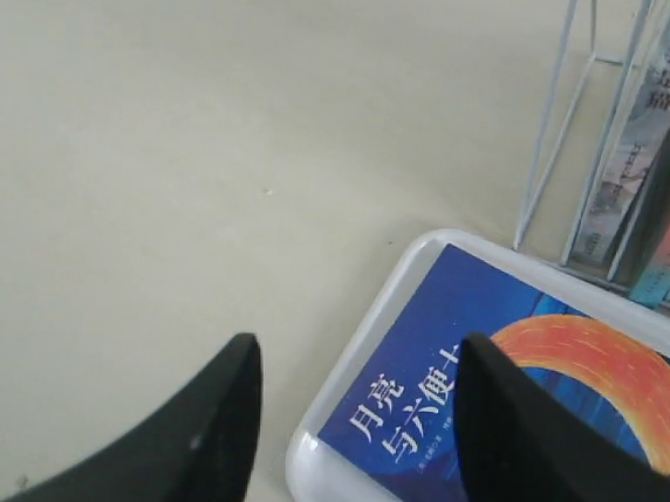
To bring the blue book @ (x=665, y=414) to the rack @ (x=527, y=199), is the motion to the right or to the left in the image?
Left
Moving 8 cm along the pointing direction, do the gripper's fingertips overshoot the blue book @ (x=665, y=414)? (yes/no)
No
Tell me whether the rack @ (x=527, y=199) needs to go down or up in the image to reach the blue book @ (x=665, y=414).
Down
